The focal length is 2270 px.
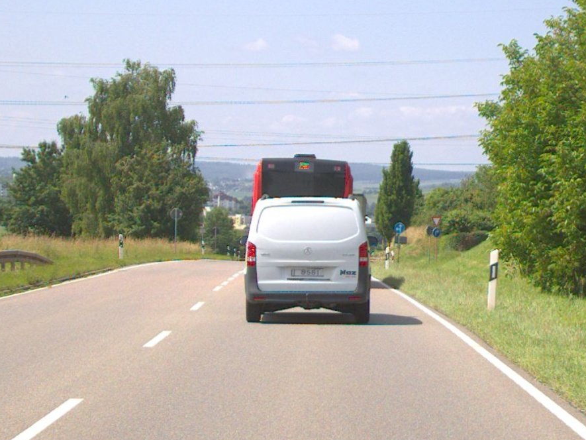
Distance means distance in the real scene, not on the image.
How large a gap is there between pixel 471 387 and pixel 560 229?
101 ft

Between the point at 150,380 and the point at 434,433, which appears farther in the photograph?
the point at 150,380

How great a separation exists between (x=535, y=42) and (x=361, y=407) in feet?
115

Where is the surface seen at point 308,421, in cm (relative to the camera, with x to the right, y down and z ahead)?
(12, 150, 1700)

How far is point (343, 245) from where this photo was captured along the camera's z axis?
32.7 meters

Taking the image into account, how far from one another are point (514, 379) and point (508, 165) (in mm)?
31098

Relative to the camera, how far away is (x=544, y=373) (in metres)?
22.4

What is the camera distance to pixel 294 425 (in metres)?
16.5

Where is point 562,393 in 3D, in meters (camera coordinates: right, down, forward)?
(2.34, 1.50, 19.62)

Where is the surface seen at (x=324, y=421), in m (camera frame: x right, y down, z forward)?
(0.23, 1.49, 16.89)

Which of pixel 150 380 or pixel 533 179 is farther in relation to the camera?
pixel 533 179

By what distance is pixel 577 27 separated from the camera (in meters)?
53.7

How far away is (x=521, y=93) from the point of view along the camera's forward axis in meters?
52.6

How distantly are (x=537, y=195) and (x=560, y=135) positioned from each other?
1414mm

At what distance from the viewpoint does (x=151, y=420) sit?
1658 centimetres

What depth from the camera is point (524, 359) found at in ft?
80.6

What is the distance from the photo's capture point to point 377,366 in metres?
23.3

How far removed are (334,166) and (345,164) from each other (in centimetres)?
42

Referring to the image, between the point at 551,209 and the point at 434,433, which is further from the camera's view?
the point at 551,209

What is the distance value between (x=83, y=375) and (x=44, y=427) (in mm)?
5607

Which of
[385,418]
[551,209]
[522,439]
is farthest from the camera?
[551,209]

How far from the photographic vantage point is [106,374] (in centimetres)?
2176

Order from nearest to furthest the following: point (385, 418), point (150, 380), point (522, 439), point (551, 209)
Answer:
point (522, 439)
point (385, 418)
point (150, 380)
point (551, 209)
